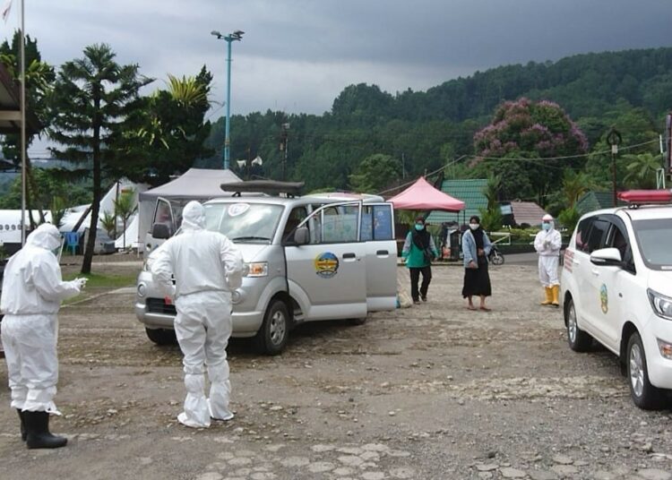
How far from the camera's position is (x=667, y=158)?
17.7 meters

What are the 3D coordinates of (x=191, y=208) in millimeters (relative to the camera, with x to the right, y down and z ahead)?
(-1163, -256, 6074)

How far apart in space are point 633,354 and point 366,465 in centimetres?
292

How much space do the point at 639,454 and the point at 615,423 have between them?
81 centimetres

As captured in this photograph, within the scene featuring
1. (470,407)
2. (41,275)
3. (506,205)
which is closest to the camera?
(41,275)

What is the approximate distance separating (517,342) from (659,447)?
4.49m

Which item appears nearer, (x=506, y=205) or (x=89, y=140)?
(x=89, y=140)

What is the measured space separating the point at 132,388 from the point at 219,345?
1.75 meters

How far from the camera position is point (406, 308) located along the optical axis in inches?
531

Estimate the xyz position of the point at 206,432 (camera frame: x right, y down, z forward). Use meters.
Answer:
(-0.99, 1.47, 5.75)

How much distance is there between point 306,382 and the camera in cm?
752

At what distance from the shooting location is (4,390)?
23.6 ft

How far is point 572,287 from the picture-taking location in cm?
919

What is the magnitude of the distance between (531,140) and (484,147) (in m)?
4.26

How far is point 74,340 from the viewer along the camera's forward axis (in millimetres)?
9953

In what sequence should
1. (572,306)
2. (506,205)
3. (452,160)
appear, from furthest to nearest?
(452,160), (506,205), (572,306)

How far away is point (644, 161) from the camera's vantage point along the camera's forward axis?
192 ft

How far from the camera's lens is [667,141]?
17.0 m

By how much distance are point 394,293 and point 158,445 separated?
590cm

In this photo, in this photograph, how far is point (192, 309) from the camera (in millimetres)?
5801

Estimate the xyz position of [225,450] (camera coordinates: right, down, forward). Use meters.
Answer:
(-0.78, 1.48, 5.33)

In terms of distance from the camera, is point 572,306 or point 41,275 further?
point 572,306

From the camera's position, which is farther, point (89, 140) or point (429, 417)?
point (89, 140)
